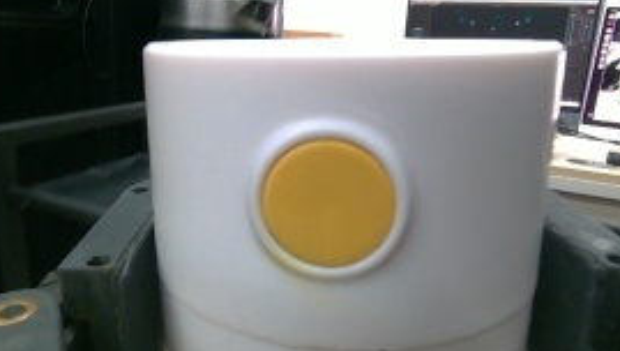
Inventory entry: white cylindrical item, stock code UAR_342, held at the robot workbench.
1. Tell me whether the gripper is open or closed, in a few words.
open, jaws wide apart
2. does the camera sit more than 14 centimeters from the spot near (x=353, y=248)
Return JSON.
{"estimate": false}
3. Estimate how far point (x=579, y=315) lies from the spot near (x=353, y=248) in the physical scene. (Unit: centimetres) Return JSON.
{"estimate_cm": 3.8}
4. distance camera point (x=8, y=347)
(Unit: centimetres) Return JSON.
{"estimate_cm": 5.9}
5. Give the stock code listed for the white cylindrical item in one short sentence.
The stock code is UAR_342.
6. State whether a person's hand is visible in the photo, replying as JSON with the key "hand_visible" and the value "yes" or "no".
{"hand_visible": "no"}
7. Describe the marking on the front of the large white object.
yellow circle with a raised white rim
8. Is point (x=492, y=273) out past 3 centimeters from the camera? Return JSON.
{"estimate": true}
